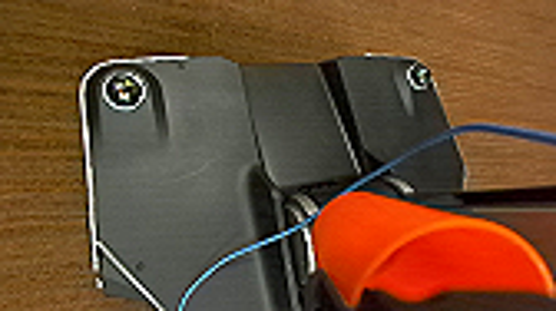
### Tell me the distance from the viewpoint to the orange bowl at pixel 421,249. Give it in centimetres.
19.8 centimeters

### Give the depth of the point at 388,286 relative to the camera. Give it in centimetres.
19.4 centimeters

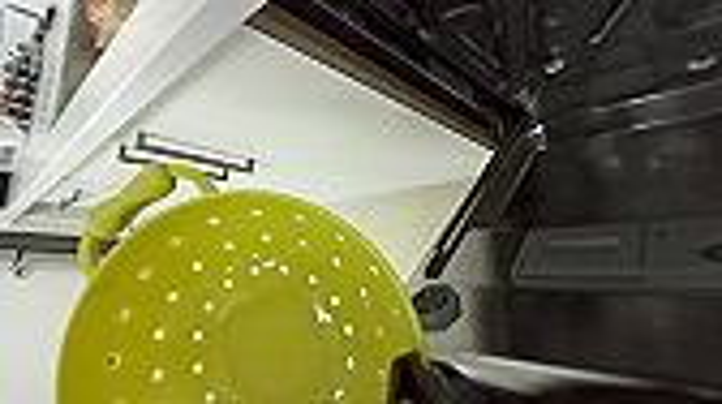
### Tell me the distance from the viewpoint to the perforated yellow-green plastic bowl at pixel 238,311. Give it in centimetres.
18.2 centimeters

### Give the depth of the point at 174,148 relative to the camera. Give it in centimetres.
77.7 centimeters

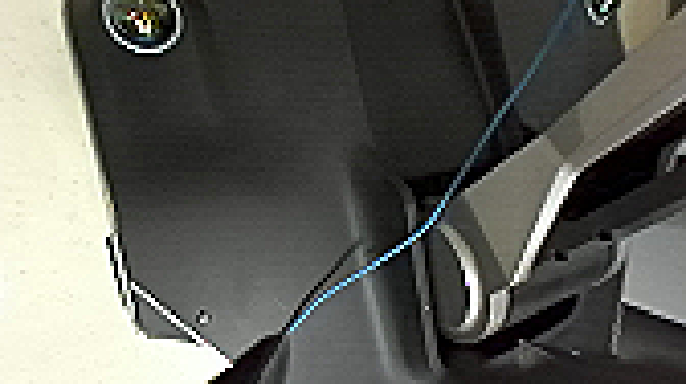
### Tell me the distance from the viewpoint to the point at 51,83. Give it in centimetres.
48.4 centimeters

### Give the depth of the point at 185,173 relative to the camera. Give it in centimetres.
29.0 centimeters

